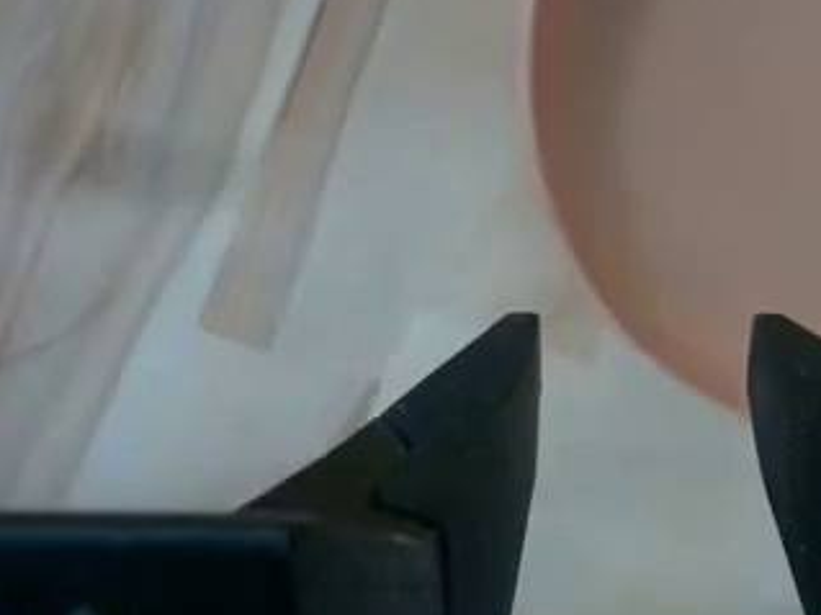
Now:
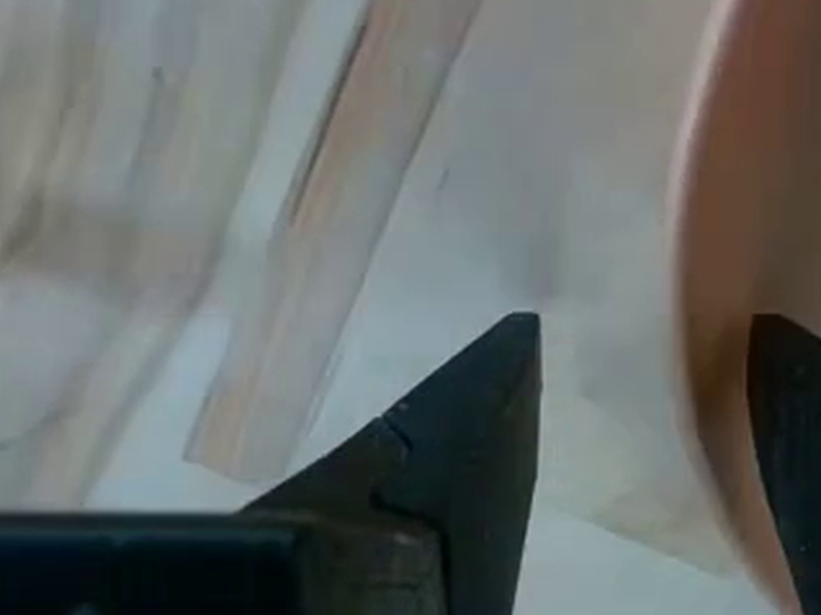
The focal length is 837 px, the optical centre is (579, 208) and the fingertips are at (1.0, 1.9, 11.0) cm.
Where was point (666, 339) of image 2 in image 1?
[536, 191]
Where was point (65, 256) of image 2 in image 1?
[117, 174]
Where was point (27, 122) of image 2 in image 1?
[96, 81]
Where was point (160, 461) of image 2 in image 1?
[181, 330]
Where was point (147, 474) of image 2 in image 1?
[172, 343]
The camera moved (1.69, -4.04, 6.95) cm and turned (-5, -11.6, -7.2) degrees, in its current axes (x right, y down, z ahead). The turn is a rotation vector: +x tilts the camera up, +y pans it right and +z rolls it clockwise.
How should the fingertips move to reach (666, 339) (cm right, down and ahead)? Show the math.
Same point in image 1: (536, 191)
Lens distortion: small
Without the rotation = (536, 191) rotated by (5, 11.6, 7.2) degrees = (714, 122)
Shift in y = 122 - 339 = -217 px
Pixels from centre = 122 - 208 = -86 px
Depth = (focal length * move down - pixels from centre * move ahead) / shift = (837 * (-4.04) - (-86) * 6.95) / (-217) = (-3381.48 - (-597.7)) / (-217) = -2783.78 / (-217) = 12.8 cm
Right of the camera = (x - centre x) * depth / focal length = (666 - 579) * 12.8 / 837 = 1.3 cm
Down from the camera = (y - centre y) * depth / focal length = (339 - 208) * 12.8 / 837 = 2.0 cm
From the fingertips = (right, down, depth) - fingertips = (1.3, 2.0, 12.8) - (1.0, 1.9, 11.0) = (0.3, 0.1, 1.8) cm
Between the fingers? no
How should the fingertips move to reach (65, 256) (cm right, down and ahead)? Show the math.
Same point in image 1: (117, 174)
Lens distortion: small
Without the rotation = (117, 174) rotated by (5, 11.6, 7.2) degrees = (326, 63)
Shift in x = 326 - 65 = 261 px
Pixels from centre = 326 - 579 = -253 px
Depth = (focal length * move right - pixels from centre * move ahead) / shift = (837 * 1.69 - (-253) * 6.95) / 261 = (1414.53 - (-1758.35)) / 261 = 3172.88 / 261 = 12.2 cm
Right of the camera = (x - centre x) * depth / focal length = (65 - 579) * 12.2 / 837 = -7.5 cm
Down from the camera = (y - centre y) * depth / focal length = (256 - 208) * 12.2 / 837 = 0.7 cm
From the fingertips = (right, down, depth) - fingertips = (-7.5, 0.7, 12.2) - (1.0, 1.9, 11.0) = (-8.5, -1.2, 1.2) cm
Between the fingers? no
